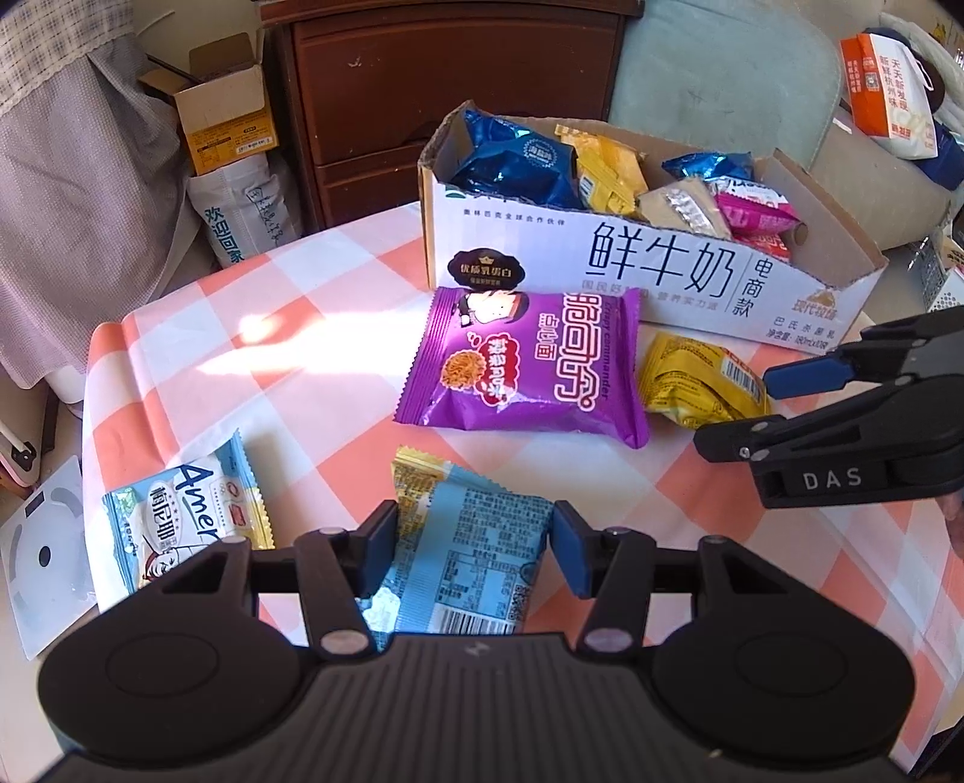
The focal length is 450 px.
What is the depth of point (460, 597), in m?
0.131
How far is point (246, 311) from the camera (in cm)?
25.4
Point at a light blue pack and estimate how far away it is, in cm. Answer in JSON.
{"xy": [475, 560], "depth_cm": 13.6}
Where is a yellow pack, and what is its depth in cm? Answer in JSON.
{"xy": [699, 379], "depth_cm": 18.8}
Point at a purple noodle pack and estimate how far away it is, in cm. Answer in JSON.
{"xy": [524, 361], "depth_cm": 19.7}
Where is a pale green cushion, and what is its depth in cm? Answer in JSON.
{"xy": [723, 79], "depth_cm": 36.5}
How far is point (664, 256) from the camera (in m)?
0.211
